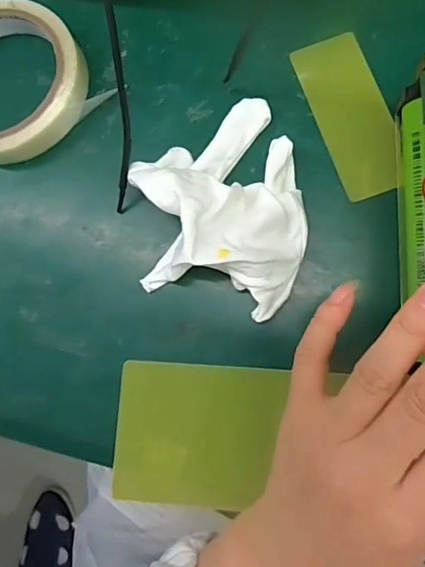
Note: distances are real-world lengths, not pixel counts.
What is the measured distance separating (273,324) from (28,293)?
0.139 meters

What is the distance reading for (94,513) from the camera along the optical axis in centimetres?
46.6

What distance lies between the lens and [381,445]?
17.3 cm

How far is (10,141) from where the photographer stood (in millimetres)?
261

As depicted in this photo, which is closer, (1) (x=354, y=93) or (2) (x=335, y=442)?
(2) (x=335, y=442)

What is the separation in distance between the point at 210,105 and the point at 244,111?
2.3 cm

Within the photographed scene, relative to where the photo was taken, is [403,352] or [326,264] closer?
[403,352]

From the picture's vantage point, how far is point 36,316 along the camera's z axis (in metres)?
0.273

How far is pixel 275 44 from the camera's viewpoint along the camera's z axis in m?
0.261

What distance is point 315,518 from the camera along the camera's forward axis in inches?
7.47

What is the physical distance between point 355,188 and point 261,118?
6.7 cm

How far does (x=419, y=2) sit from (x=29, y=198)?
0.861 ft

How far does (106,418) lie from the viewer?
260 mm

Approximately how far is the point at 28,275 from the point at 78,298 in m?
0.033

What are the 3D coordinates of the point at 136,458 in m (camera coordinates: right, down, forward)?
(-0.038, 0.085, 0.257)

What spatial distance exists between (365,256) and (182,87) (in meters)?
0.146

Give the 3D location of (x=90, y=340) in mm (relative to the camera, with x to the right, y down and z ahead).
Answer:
(-66, 29, 268)

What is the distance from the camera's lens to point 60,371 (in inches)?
10.55

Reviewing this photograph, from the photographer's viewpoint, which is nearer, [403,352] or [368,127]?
[403,352]

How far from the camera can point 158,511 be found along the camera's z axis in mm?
424

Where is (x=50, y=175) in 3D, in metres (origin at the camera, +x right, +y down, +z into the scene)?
(-0.097, -0.067, 0.279)
